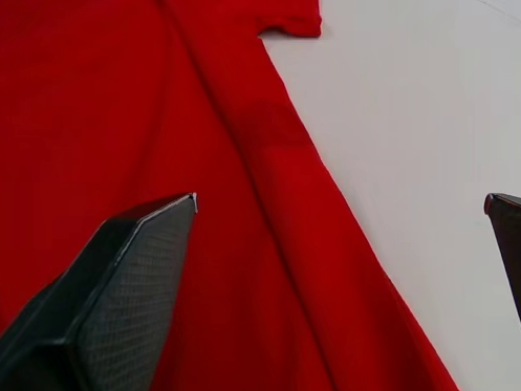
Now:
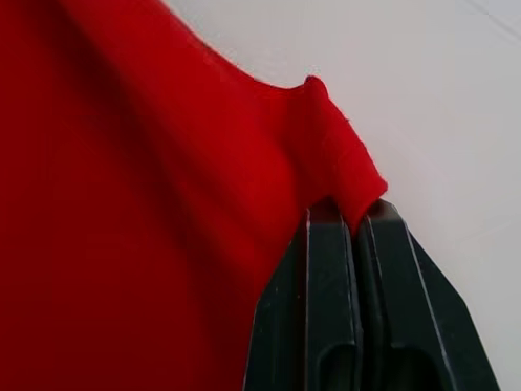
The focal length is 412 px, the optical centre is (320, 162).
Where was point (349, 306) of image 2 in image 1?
on the gripper
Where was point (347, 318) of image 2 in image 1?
on the gripper
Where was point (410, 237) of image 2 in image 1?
on the gripper
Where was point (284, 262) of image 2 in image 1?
on the gripper
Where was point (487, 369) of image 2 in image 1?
on the gripper
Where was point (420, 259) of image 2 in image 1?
on the gripper
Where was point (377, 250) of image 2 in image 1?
on the gripper
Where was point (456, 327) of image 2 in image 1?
on the gripper
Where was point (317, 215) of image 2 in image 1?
on the gripper
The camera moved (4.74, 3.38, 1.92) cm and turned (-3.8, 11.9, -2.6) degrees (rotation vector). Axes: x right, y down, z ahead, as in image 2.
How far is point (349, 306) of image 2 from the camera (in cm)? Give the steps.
Match in image 1: it moves with the camera, so can't triangulate
Depth ~ 6.0 cm
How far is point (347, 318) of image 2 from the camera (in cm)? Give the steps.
Match in image 1: it moves with the camera, so can't triangulate
Depth ~ 5.8 cm
